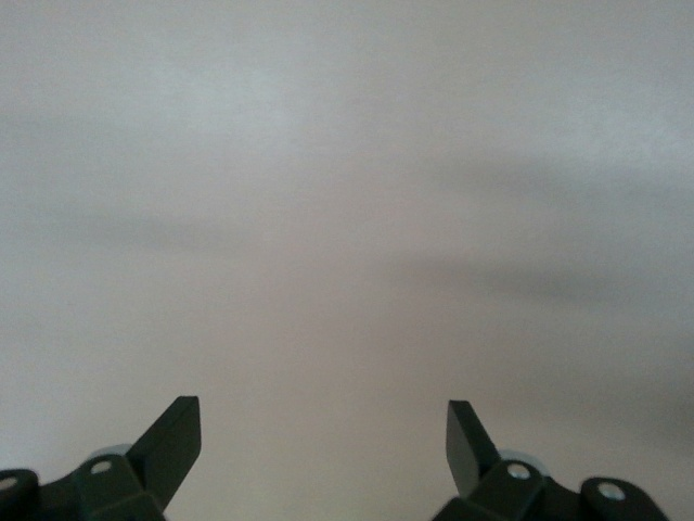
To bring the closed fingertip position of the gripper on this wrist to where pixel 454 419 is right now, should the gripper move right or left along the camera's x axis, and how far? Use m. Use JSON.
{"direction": "right", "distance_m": 0.045}

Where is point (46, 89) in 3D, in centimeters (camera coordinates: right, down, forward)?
(-31.5, -18.1, 43.1)

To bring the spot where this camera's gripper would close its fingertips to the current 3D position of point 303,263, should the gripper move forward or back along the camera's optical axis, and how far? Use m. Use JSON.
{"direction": "forward", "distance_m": 0.295}

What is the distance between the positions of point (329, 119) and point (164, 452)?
0.355m

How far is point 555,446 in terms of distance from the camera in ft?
1.627

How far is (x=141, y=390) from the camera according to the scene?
0.524 metres

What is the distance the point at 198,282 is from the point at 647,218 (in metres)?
0.477

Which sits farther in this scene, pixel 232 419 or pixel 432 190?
pixel 232 419

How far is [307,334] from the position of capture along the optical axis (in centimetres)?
48.3

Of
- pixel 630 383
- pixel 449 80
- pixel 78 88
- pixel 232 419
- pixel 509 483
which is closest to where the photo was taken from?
pixel 509 483

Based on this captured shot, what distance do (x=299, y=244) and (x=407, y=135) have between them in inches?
6.23

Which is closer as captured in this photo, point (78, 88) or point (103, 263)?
point (78, 88)

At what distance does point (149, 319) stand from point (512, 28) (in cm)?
49.1

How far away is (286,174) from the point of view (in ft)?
1.422

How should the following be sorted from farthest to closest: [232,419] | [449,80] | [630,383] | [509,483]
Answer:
[232,419] → [630,383] → [449,80] → [509,483]

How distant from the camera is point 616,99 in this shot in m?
0.388

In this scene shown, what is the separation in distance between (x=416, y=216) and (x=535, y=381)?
0.234 metres

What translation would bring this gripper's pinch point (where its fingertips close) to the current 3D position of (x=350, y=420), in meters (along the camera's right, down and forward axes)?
(0.011, 0.127, 0.346)

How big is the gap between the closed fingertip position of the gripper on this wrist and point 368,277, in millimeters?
298

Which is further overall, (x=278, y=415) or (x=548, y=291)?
(x=278, y=415)

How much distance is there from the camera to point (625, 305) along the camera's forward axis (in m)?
0.442

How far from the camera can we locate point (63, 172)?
1.490ft

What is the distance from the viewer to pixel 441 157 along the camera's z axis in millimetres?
416

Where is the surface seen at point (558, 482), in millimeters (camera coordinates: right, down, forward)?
(255, 265, 508)

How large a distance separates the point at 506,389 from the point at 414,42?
0.380m

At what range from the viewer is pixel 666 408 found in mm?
470

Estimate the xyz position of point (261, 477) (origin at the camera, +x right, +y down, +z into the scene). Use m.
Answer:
(-0.116, 0.277, 0.546)
